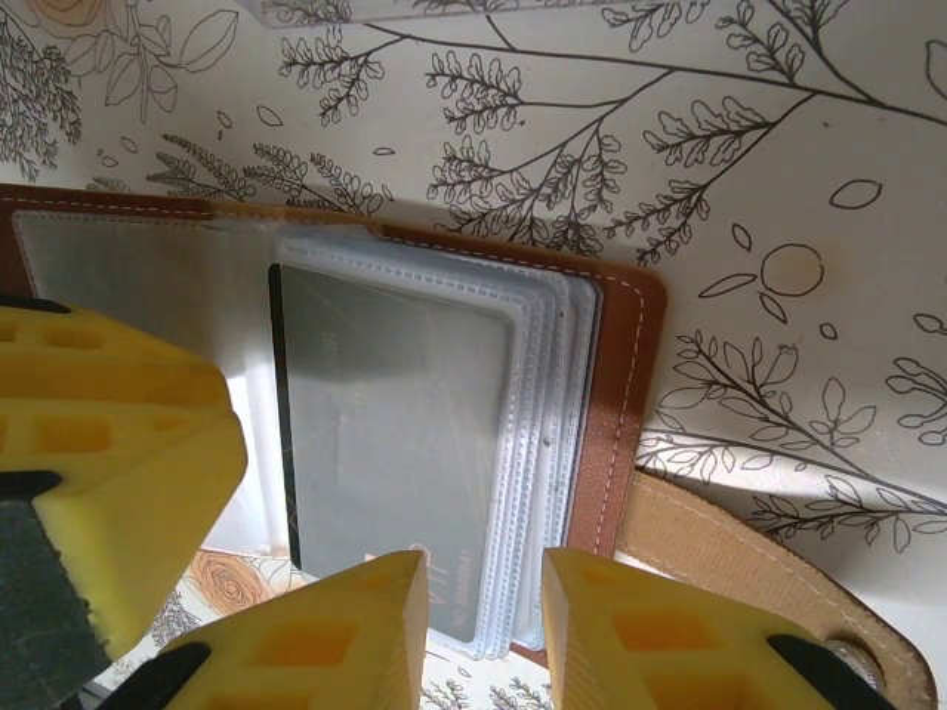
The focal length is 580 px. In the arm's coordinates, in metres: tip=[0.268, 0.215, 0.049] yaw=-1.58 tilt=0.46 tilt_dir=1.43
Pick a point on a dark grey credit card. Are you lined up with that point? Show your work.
Dark grey credit card: at (392, 422)
Where the gripper would land: (545, 482)
Offset right in the image ≈ -0.032 m
Offset up in the image ≈ 0.010 m
Image right, in the arm's axes = (cos(yaw), sin(yaw)) = (cos(-1.58), sin(-1.58)) = (-0.009, -1.000)
Image up, in the arm's axes = (-sin(yaw), cos(yaw)) = (1.000, -0.009)
Move = offset right × image right + offset up × image up = -0.032 × (-0.009, -1.000) + 0.010 × (1.000, -0.009) = (0.010, 0.032) m
Target = tip + move = (0.268, 0.215) + (0.010, 0.032) = (0.278, 0.247) m
Length of the move = √(0.010² + 0.032²) = 0.034 m
Lined up (within 0.02 m)? 0.034 ≥ 0.02, so no
